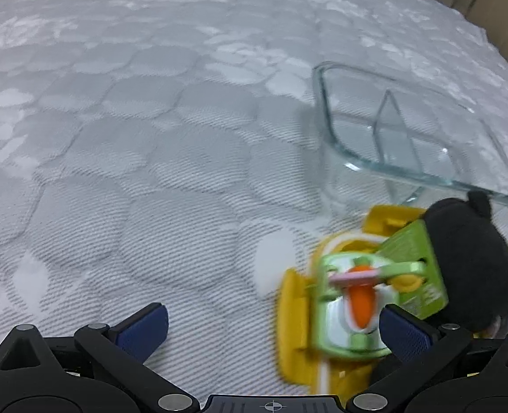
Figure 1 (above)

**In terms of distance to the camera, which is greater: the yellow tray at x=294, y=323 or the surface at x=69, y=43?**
The surface at x=69, y=43.

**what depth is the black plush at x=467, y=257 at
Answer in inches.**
5.8 in.

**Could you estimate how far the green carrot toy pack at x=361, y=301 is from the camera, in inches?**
6.2 in.

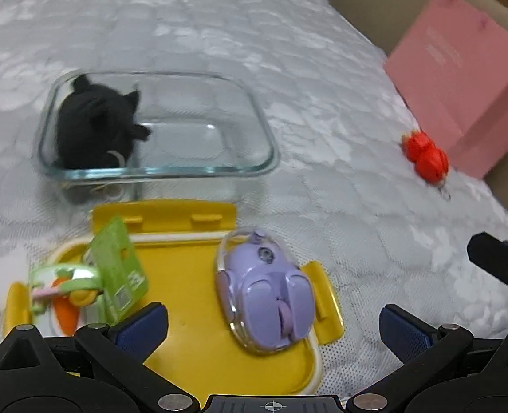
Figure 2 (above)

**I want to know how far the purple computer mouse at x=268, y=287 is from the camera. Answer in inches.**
8.1 in.

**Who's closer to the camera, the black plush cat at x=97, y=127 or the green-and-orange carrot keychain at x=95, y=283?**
The green-and-orange carrot keychain.

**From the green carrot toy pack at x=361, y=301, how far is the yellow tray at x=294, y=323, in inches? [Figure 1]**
1.5 in.

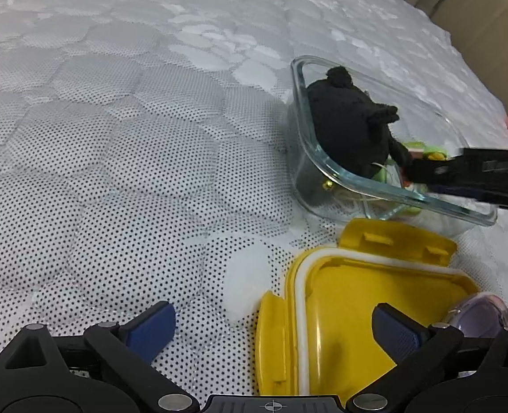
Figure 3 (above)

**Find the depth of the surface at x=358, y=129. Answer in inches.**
8.0 in.

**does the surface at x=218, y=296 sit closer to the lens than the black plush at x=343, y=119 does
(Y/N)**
Y.

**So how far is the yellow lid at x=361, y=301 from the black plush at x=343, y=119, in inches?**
4.6 in.

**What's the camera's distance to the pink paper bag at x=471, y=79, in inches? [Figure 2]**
17.4 in.

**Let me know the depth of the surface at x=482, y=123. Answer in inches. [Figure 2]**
17.2 in.

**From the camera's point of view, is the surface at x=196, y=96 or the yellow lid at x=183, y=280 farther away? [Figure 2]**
The surface at x=196, y=96.

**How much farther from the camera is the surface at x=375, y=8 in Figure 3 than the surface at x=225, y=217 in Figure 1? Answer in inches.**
19.8 in.

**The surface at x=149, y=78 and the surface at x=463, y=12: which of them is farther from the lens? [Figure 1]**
The surface at x=463, y=12.

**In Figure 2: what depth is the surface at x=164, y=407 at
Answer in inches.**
2.3 in.

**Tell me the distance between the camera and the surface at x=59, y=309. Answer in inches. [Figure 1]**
6.3 in.

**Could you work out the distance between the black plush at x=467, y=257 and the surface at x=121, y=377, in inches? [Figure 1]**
6.5 in.

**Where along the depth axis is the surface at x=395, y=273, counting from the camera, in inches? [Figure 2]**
12.0 in.

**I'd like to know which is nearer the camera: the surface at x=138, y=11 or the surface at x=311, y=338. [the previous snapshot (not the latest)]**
The surface at x=311, y=338.

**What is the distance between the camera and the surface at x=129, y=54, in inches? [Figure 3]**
10.3 in.

